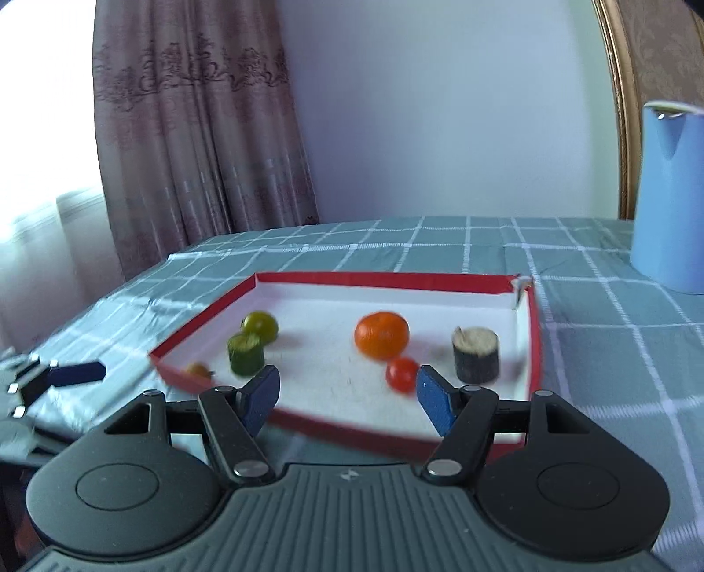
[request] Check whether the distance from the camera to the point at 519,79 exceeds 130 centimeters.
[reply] no
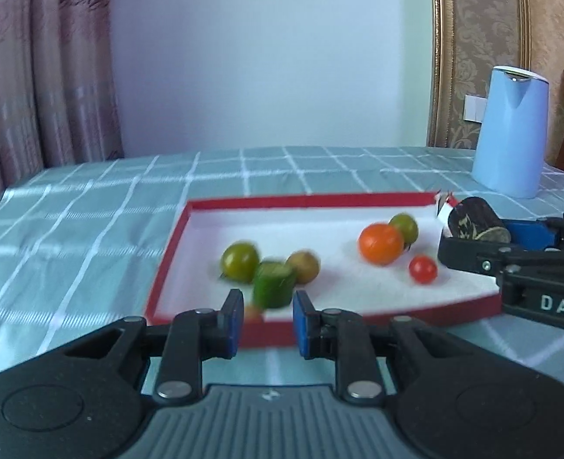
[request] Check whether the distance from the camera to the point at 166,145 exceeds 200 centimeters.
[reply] no
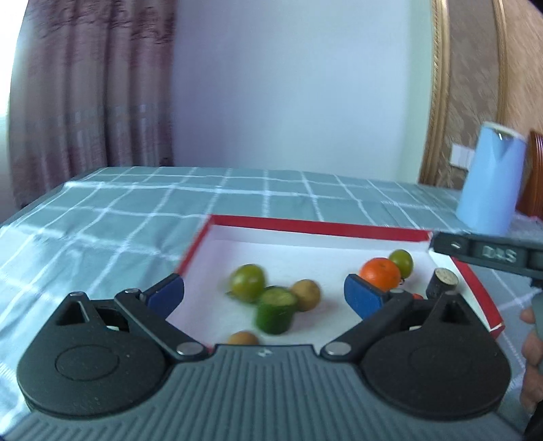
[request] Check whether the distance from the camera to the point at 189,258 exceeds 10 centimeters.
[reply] yes
